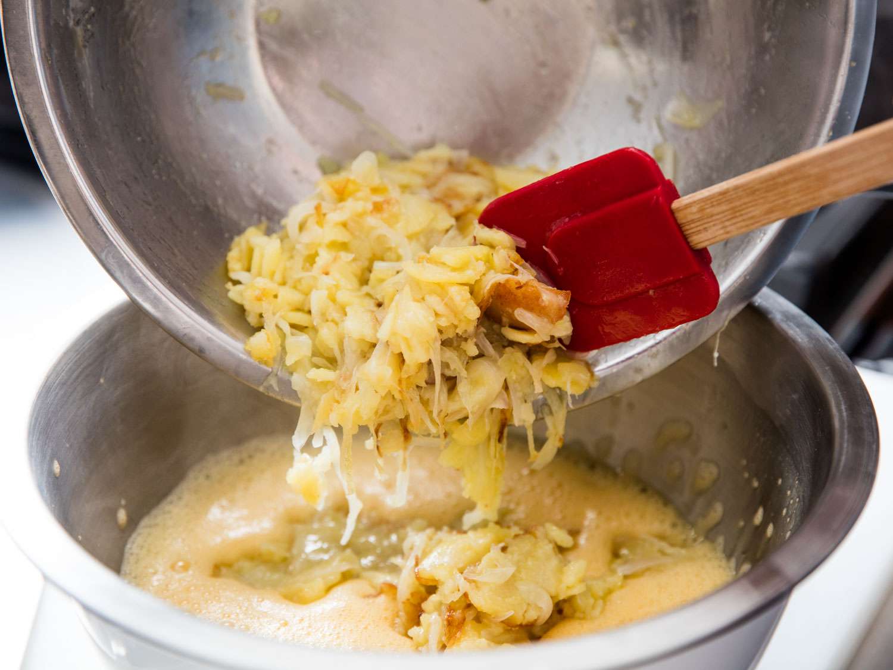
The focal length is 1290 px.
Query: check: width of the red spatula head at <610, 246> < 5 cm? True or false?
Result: false
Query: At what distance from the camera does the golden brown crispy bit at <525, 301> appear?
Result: 44.0 cm
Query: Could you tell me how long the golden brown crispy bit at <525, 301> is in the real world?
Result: 2.9 cm
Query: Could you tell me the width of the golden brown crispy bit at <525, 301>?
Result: 1.6 cm
